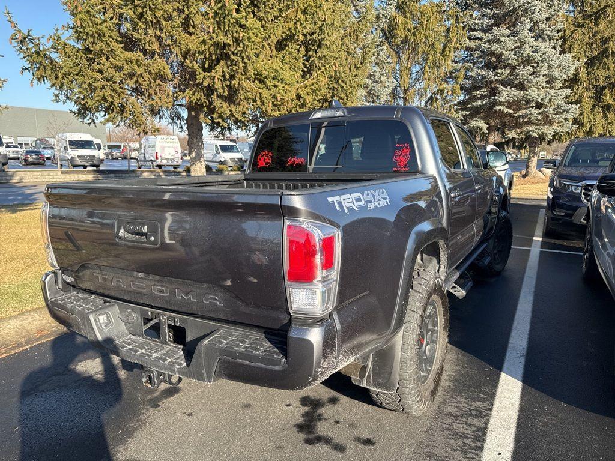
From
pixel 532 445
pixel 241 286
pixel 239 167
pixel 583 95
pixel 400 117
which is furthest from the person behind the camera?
pixel 239 167

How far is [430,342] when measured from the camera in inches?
123

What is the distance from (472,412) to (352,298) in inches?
57.8

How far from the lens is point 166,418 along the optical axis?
293 centimetres

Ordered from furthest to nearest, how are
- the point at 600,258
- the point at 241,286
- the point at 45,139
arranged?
the point at 45,139
the point at 600,258
the point at 241,286

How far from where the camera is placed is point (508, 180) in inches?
461

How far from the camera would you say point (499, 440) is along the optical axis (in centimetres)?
267

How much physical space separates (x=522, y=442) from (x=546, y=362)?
1.24 metres

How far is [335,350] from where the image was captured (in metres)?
2.12

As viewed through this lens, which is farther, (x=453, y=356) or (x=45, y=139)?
(x=45, y=139)

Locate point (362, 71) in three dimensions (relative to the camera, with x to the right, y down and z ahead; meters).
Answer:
(1.87, -5.44, 14.99)

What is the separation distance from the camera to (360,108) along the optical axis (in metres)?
3.80

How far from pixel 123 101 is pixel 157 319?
952 cm

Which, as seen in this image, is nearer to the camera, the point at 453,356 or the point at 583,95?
the point at 453,356

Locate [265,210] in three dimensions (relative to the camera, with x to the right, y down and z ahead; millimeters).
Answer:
(-196, -93, 2037)

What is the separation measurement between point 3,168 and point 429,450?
30.6 metres

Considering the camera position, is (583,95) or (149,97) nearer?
(149,97)

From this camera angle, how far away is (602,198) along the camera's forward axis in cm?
445

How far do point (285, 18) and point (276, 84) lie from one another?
1.91 metres

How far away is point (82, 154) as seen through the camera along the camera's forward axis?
33.0 m

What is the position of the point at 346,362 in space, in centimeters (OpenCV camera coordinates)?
(20, 67, 223)

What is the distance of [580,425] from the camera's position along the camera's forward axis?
110 inches

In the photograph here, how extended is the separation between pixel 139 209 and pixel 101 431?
4.90ft
